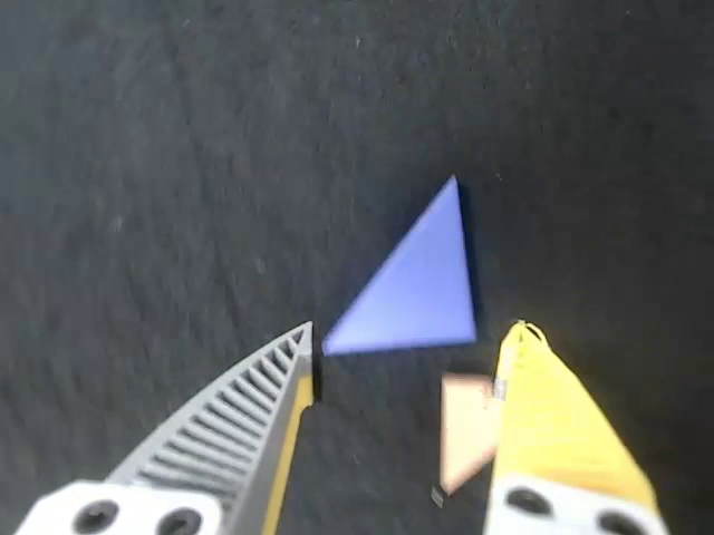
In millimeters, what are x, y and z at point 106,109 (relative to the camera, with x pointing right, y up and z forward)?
(-76, 49, 163)

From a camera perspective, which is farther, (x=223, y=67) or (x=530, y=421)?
(x=223, y=67)

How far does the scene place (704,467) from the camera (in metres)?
0.147

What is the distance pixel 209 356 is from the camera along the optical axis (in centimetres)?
16.6

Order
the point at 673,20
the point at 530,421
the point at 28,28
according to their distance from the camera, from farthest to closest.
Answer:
the point at 28,28 → the point at 673,20 → the point at 530,421

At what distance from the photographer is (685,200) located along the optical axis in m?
0.141

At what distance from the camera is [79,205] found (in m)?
0.167

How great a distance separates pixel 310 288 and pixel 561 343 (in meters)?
0.077

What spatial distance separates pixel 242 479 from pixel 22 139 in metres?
0.146

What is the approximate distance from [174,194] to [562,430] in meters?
0.129

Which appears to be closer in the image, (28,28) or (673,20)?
(673,20)

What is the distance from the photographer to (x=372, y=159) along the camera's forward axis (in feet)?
0.502

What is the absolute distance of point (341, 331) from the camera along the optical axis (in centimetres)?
15.2

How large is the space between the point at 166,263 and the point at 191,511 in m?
0.107

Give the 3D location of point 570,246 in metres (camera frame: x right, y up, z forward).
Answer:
(0.065, 0.004, 0.147)

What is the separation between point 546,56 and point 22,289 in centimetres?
18.2

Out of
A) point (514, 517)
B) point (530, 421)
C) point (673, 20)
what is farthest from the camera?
point (673, 20)

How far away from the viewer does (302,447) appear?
0.164 meters

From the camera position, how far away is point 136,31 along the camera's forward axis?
159mm

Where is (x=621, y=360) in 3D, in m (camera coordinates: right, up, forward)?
(0.080, -0.029, 0.147)

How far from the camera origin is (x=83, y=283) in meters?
0.170

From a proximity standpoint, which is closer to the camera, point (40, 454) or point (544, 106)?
point (544, 106)

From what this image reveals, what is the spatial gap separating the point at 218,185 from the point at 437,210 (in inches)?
2.72
